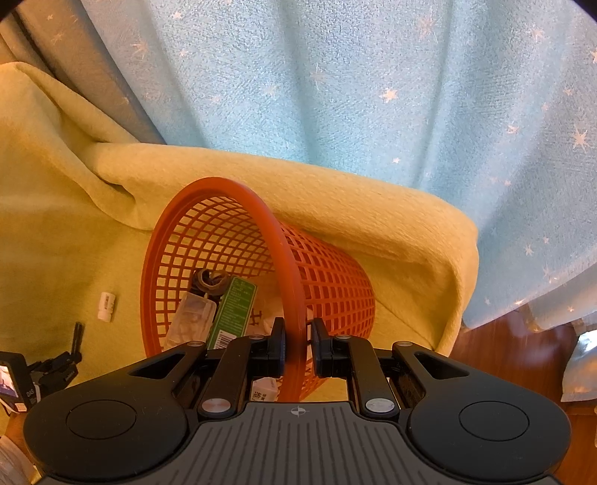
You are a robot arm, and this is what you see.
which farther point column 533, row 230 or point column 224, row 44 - point column 533, row 230
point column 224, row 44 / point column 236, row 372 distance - 0.333 m
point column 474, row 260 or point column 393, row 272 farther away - point column 393, row 272
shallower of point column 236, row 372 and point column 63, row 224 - point column 236, row 372
